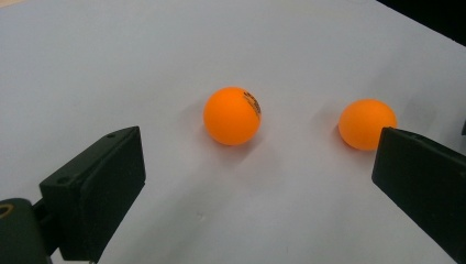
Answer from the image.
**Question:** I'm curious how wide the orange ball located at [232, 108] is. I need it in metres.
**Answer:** About 0.037 m.

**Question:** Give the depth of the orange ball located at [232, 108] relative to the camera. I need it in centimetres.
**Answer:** About 15.2 cm.

